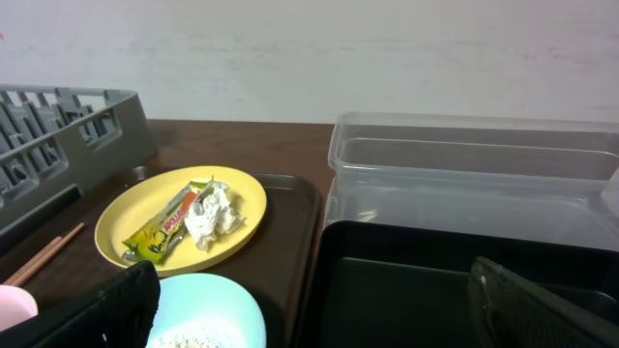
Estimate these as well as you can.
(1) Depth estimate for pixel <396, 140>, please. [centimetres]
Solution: 38.0 centimetres.
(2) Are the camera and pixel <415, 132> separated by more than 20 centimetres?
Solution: Yep.
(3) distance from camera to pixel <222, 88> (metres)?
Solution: 0.610 metres.
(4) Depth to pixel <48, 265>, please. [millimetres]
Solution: 318 millimetres.
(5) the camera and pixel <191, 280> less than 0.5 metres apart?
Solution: Yep.
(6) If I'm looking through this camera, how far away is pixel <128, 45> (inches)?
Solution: 23.2 inches.
